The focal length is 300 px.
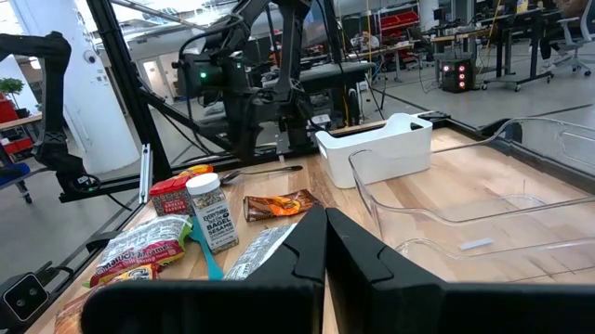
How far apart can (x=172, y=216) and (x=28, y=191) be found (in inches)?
194.58

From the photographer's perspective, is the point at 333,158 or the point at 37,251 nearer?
the point at 333,158

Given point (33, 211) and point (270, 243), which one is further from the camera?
point (33, 211)

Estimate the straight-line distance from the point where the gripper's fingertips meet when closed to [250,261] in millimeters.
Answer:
253

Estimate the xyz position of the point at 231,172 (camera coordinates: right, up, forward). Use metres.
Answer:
(-0.168, -0.008, 0.758)

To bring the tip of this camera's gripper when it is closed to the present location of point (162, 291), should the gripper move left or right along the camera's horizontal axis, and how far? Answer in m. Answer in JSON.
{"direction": "left", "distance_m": 0.026}

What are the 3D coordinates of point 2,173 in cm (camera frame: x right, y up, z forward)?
(-318.0, -5.5, 321.6)

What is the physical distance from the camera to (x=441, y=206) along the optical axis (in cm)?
43.6

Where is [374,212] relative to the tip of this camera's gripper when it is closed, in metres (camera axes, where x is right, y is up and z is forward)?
(0.102, -0.046, 0.334)

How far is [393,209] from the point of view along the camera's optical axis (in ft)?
1.383

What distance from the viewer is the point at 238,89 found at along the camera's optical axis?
583 millimetres

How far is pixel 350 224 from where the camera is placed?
8.6 centimetres

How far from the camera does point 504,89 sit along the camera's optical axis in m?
3.903

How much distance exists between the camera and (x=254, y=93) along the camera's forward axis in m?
0.611

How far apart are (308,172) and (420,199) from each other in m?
0.256

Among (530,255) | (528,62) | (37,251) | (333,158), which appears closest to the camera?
(530,255)

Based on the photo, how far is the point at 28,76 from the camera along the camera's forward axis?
135.96 inches

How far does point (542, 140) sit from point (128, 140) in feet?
13.202

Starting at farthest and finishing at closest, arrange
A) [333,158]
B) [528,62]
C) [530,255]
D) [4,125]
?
[528,62], [4,125], [333,158], [530,255]

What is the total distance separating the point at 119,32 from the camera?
2.211ft

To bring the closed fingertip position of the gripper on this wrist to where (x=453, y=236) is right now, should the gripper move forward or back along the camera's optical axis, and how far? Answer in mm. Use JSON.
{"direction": "forward", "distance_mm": 260}

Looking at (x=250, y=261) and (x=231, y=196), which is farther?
(x=231, y=196)

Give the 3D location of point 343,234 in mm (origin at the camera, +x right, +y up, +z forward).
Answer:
(12, -17, 79)

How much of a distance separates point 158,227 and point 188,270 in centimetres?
8.2

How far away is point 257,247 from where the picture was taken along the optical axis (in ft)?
1.197

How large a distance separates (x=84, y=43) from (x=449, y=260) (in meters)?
4.189

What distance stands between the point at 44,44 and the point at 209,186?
2.057 feet
